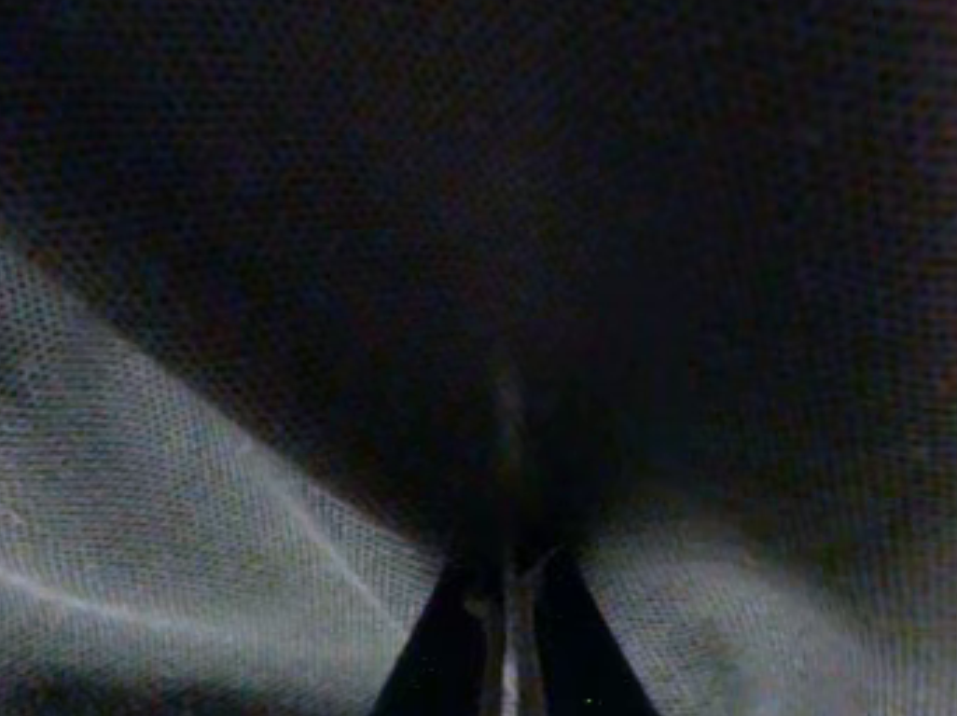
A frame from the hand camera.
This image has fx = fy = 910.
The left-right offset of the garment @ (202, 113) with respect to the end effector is 1.0 inches to the left.
